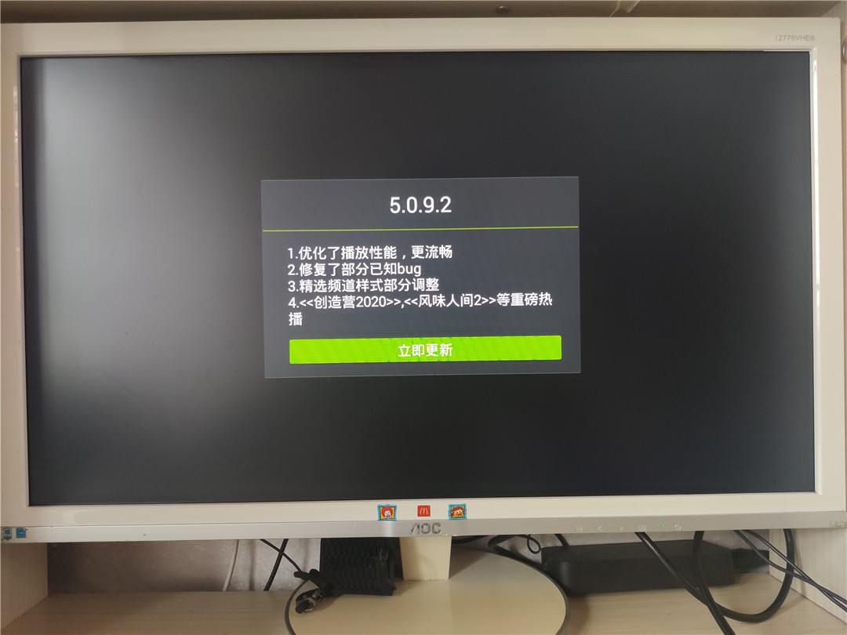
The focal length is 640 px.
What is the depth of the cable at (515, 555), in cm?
58.7
